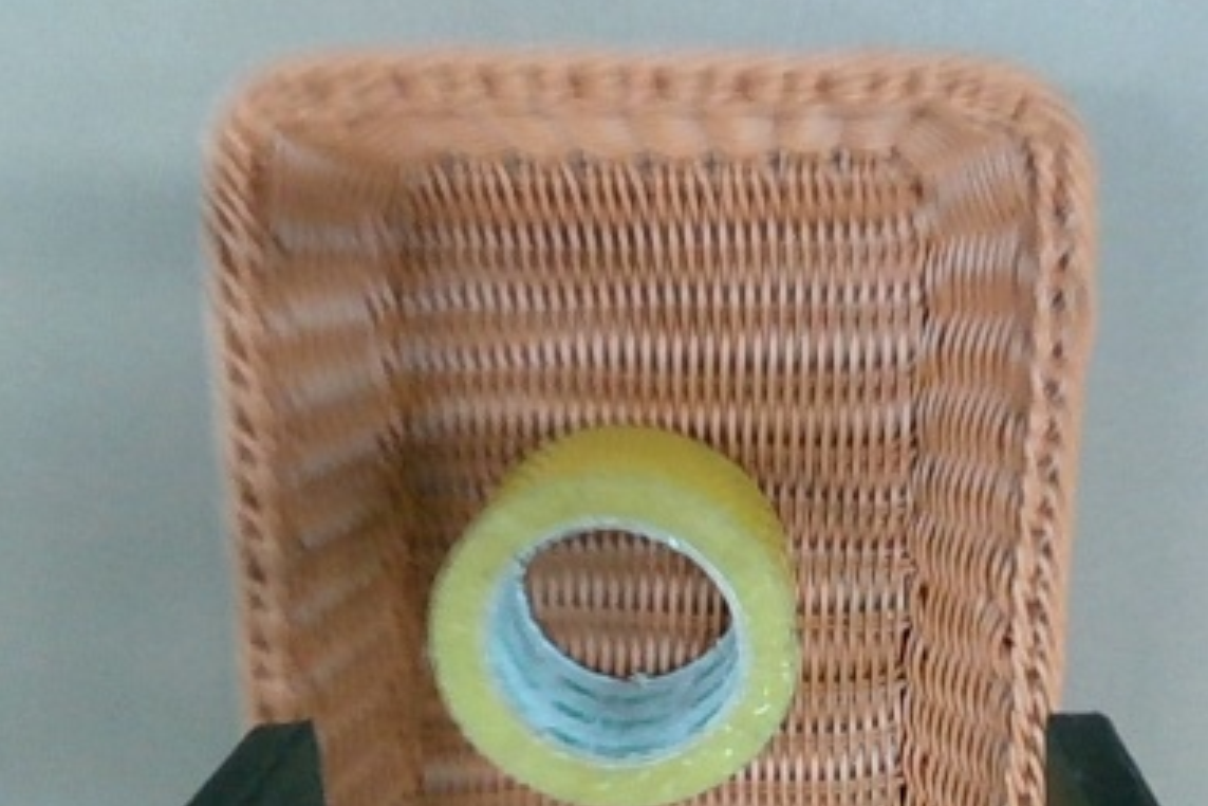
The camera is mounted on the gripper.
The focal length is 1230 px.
Q1. Which horizontal direction does the tape take toward the basket near (x=816, y=268) in this image, right or left? Answer in JSON.
A1. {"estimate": "right"}

Q2. Based on the image, is the tape less than 51 mm across? Answer in JSON.
A2. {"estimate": false}

Q3. If the robot picked up the tape, which way would it have to carry it in the image to reach the basket near (x=816, y=268), down or up? Answer in JSON.
A3. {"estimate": "up"}

